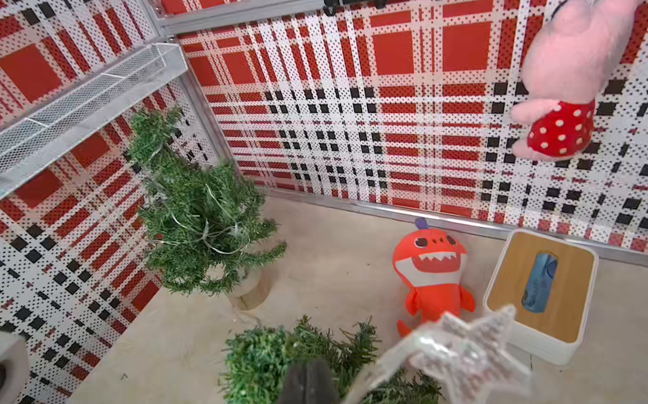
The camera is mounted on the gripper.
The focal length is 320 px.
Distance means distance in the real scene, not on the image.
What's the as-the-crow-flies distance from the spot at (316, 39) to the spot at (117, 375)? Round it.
Approximately 75 cm.

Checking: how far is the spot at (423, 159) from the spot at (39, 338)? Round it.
I get 86 cm.

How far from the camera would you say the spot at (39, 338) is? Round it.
59 cm or so.

